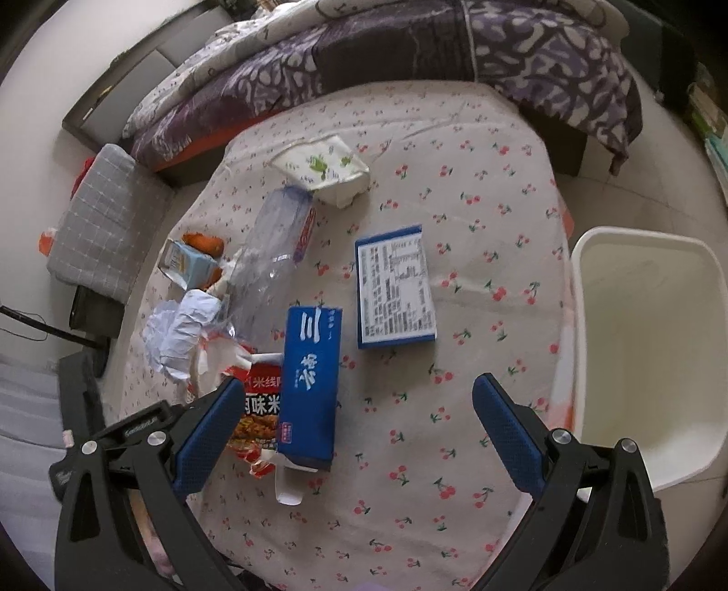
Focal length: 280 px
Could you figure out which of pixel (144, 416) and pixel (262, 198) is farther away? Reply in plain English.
My answer is pixel (262, 198).
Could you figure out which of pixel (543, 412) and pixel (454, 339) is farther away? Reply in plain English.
My answer is pixel (454, 339).
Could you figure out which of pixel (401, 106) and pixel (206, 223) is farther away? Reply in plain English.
My answer is pixel (206, 223).
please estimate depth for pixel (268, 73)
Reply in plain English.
It's roughly 418 mm from the lens.
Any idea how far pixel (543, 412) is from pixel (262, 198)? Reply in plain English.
388 mm
